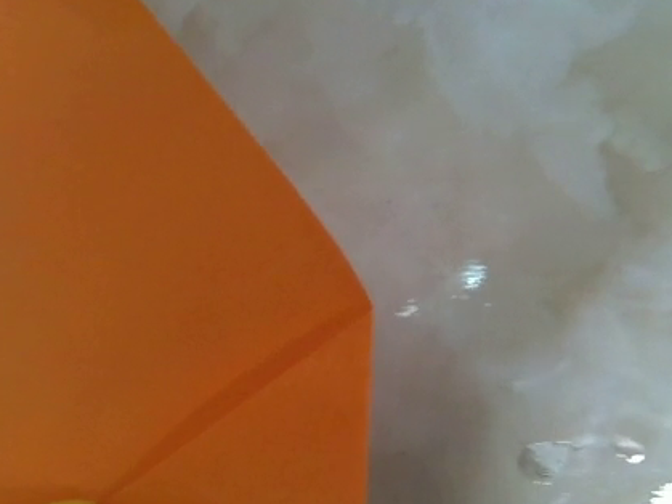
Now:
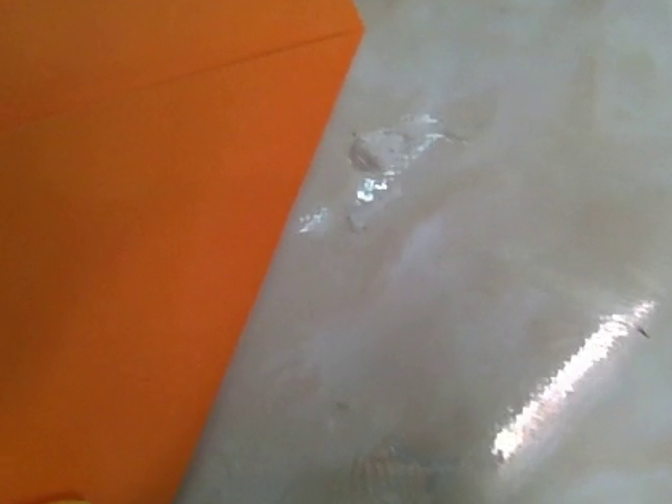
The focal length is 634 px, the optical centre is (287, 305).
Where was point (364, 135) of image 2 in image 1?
[534, 444]
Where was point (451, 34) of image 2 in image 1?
[619, 353]
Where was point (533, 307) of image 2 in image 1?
out of view
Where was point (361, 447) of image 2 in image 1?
out of view
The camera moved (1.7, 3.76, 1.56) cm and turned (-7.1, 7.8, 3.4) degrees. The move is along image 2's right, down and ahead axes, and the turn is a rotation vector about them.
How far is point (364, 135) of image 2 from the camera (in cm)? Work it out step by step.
Match in image 1: (534, 444)
Lens distortion: small
Corrected for the turn = (534, 444) rotated by (7.1, -7.8, -3.4) degrees = (441, 348)
Parallax in y = 348 - 135 = 213 px
Pixels from centre = 348 - 305 = 43 px
Depth = (focal length × move down - pixels from centre × move ahead) / parallax = (634 × 3.76 - 43 × 1.56) / 213 = (2383.84 - 67.08) / 213 = 2316.76 / 213 = 10.9 cm
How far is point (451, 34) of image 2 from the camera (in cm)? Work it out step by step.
Match in image 1: (619, 353)
Lens distortion: small
Corrected for the turn = (619, 353) rotated by (7.1, -7.8, -3.4) degrees = (516, 258)
Parallax in y = 258 - 34 = 224 px
Pixels from centre = 258 - 305 = -47 px
Depth = (focal length × move down - pixels from centre × move ahead) / parallax = (634 × 3.76 - (-47) × 1.56) / 224 = (2383.84 - (-73.32)) / 224 = 2457.16 / 224 = 11.0 cm
